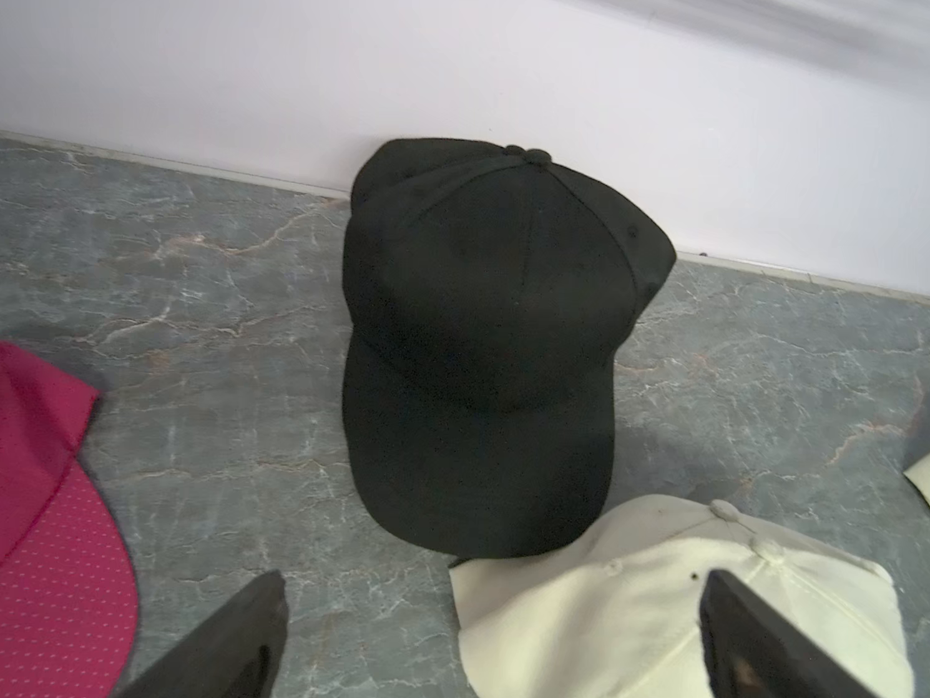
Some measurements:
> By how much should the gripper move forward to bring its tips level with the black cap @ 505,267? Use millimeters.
153 mm.
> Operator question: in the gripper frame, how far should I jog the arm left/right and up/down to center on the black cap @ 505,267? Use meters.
Move 0.012 m to the right and 0.028 m up.
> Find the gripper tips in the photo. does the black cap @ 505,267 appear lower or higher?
The black cap @ 505,267 is higher in the photo.
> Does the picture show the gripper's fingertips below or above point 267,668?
In the picture, the gripper's fingertips are above point 267,668.
